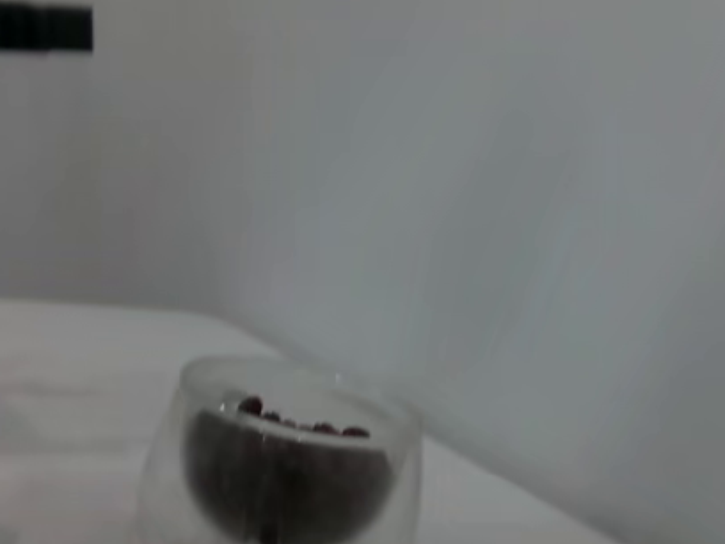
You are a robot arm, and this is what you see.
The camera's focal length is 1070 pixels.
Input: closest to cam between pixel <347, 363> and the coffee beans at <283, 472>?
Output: That would be the coffee beans at <283, 472>.
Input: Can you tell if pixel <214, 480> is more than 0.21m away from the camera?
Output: yes
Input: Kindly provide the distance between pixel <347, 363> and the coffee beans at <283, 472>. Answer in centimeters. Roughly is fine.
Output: About 36cm.
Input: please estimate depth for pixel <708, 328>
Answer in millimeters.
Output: Depth: 495mm.
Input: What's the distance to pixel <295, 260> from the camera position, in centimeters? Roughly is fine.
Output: 75cm from the camera.
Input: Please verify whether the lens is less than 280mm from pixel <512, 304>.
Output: no
